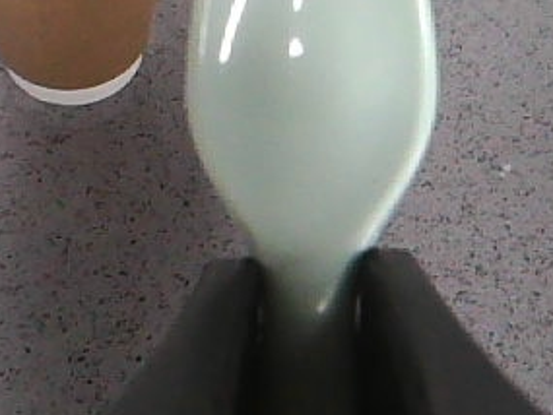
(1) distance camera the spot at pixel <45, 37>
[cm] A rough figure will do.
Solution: 34 cm
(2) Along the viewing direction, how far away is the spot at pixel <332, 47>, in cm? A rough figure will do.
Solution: 12 cm
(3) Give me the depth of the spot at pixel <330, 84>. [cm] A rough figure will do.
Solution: 12 cm
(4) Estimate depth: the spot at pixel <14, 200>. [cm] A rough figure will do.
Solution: 38 cm
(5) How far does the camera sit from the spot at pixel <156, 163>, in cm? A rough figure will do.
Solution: 39 cm
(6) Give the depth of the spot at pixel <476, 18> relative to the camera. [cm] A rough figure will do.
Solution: 44 cm
